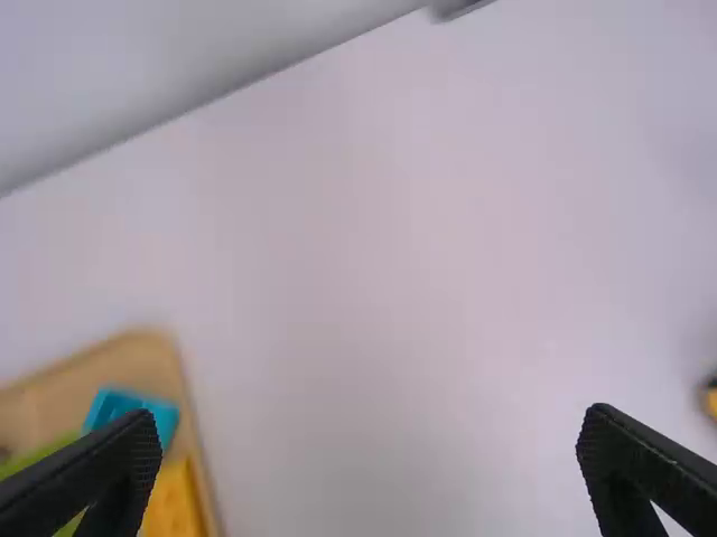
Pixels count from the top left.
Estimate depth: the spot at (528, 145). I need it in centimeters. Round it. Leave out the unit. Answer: 35
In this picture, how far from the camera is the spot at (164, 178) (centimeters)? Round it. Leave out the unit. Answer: 39
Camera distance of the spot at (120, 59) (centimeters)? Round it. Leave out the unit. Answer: 36
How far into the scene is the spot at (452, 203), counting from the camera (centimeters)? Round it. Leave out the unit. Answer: 34
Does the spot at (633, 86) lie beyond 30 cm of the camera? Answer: yep
